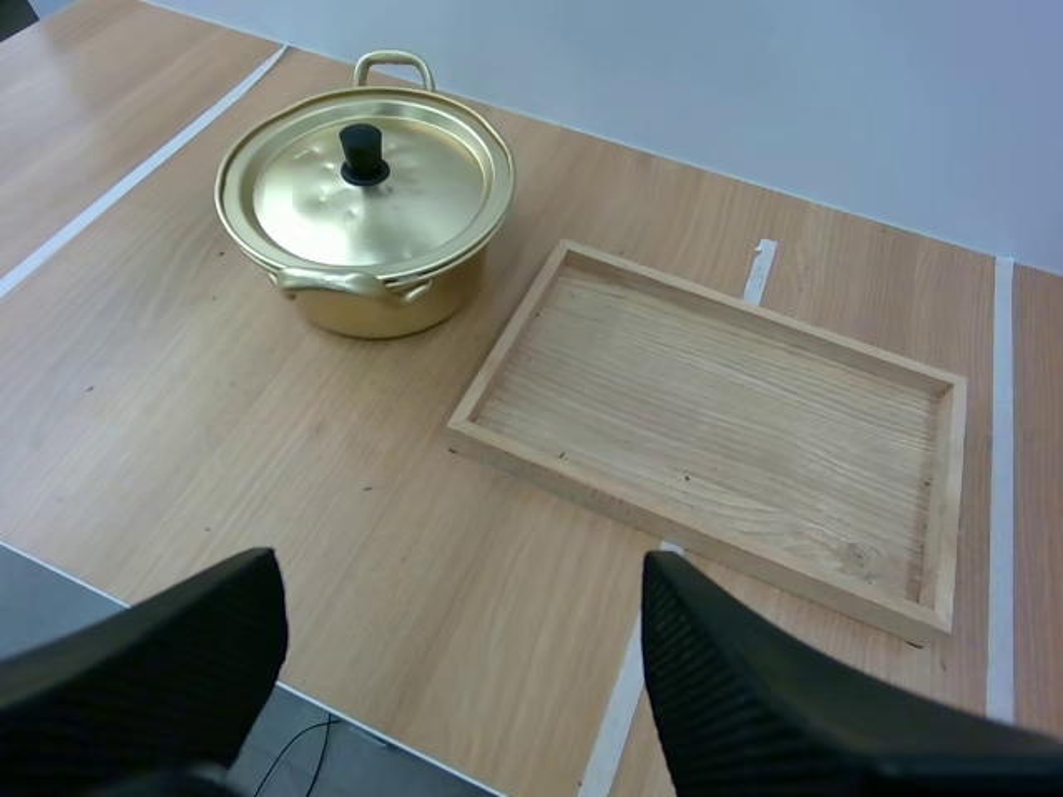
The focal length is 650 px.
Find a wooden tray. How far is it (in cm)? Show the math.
Position in the image: (788, 449)
Endpoints: (503, 332), (956, 517)
Size in pixels = √((956 - 503)² + (517 - 332)²) = 489 px
Physical size ≈ 25.9 cm
Distance = focal length · physical size / size in pixels = 650 · 25.9 / 489 = 34.4 cm
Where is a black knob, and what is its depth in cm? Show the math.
Position in the image: (362, 170)
Endpoints: (363, 123), (365, 184)
Size in pixels = √((365 - 363)² + (184 - 123)²) = 61 px
Physical size ≈ 3.2 cm
Distance = focal length · physical size / size in pixels = 650 · 3.2 / 61 = 34.1 cm
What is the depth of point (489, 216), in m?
0.357
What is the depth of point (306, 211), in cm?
35.4
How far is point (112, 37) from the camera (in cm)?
56.4
